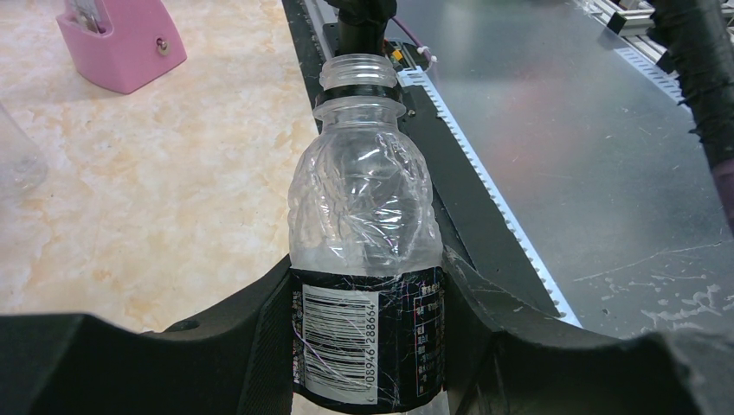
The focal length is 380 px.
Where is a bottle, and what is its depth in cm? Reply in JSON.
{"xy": [365, 237], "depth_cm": 10.7}
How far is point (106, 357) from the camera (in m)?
0.04
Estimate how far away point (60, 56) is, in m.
0.48
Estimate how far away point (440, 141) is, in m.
0.43
